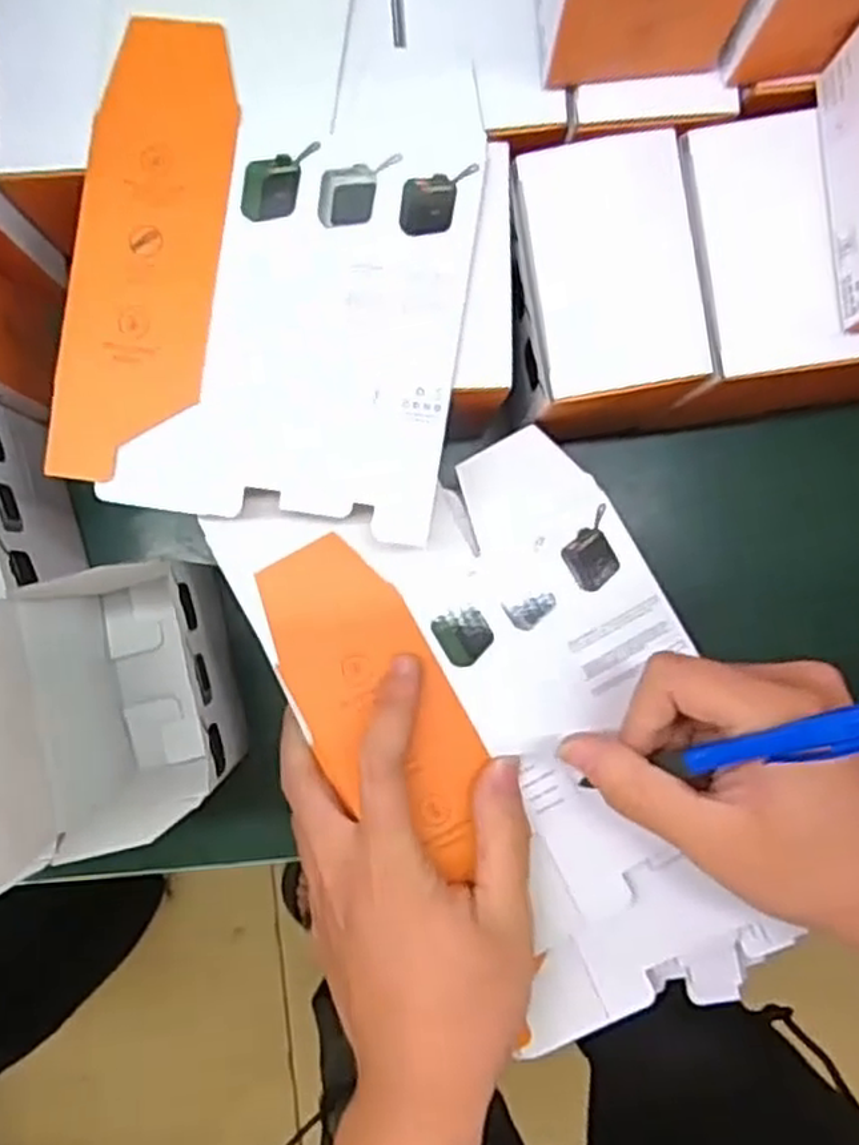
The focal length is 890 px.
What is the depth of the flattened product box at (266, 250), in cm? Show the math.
Edge pixels: (217, 23), (146, 507)
Real size ~ 19.3 cm
Size in the image = sqrt((217 - 146)**2 + (507 - 23)**2) = 489 px
Depth = focal length * real size / size in the image = 890 * 19.3 / 489 = 35.1 cm
